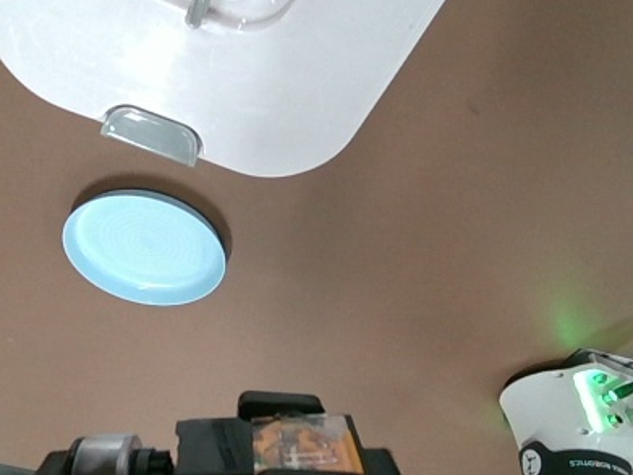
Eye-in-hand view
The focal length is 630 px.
Please report how much more distance separates the camera from the surface at <284, 263> than from the surface at <140, 46>. [meters] No need to be exact. Use a full sentence.
=> Depth-wise, the surface at <284, 263> exceeds the surface at <140, 46> by 0.37 meters.
Which of the surface at <619, 269> and the surface at <133, 428> is the camera farther from? Use a full sentence.
=> For the surface at <619, 269> versus the surface at <133, 428>, the deeper object is the surface at <133, 428>.
Length of the straight line joining the surface at <140, 46> and the surface at <488, 153> (meters)? No need to be exact. Use a full sentence.
=> Taking depth into account, the surface at <140, 46> and the surface at <488, 153> are 0.36 meters apart.
Can you tell me which is farther away, the surface at <8, 67> or the surface at <488, 153>? Use a full sentence.
=> Of the surface at <8, 67> and the surface at <488, 153>, the more distant from the viewpoint is the surface at <488, 153>.
Depth of the surface at <436, 203> from the viewer (meters)? No need to be exact. Use a full sentence.
=> The depth of the surface at <436, 203> is 0.66 meters.
The surface at <436, 203> from the surface at <619, 269>, distance (meters)? No need to be exact. Use a full sentence.
=> The distance from the surface at <436, 203> to the surface at <619, 269> is 0.23 meters.
